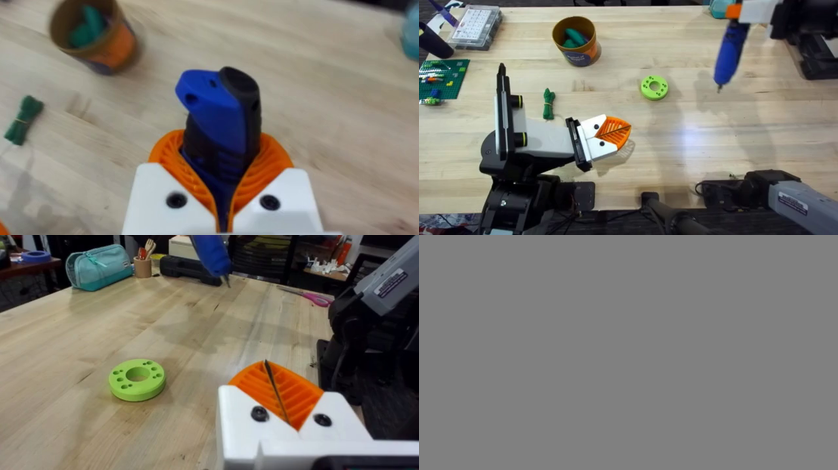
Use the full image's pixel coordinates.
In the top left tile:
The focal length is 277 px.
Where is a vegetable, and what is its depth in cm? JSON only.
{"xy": [22, 119], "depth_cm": 57.9}
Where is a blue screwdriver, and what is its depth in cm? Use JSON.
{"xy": [215, 105], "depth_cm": 15.3}
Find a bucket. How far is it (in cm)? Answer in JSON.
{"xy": [94, 33], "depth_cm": 54.7}
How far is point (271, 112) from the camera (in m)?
0.51
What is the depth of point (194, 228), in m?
0.12
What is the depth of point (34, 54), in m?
0.67
